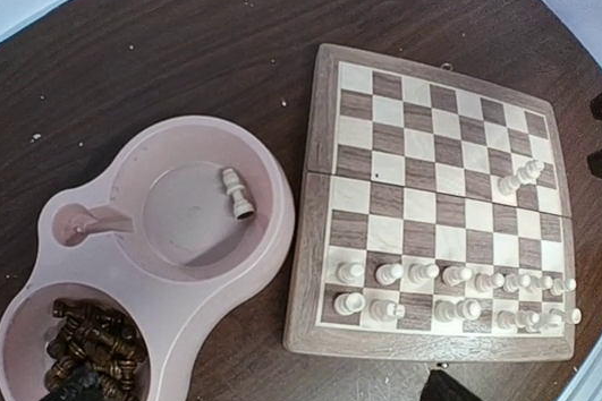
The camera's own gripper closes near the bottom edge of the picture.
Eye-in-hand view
Aligning the TCP with the tall cream-white chessman at (x=527, y=173) requires a shift to the right.
With respect to the gripper tips, the lateral displacement of the pink double-bowl dish at (x=147, y=239) is 9.4 cm to the left.
The TCP must translate sideways to align with the chessboard at (x=414, y=143), by 13.5 cm to the right.
